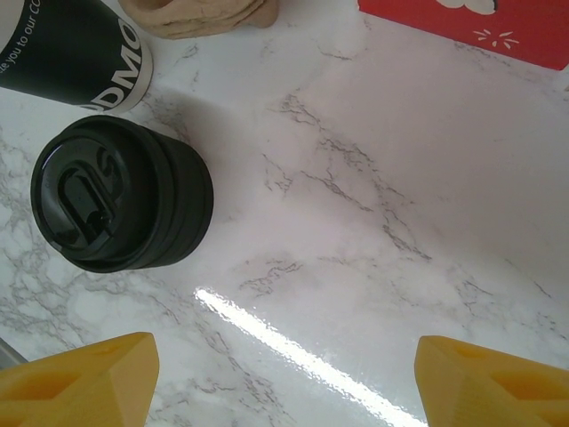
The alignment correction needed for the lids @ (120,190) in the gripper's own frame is 3.3 inches to the left and 0.4 inches up.
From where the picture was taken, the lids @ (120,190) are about 7.0 inches away.
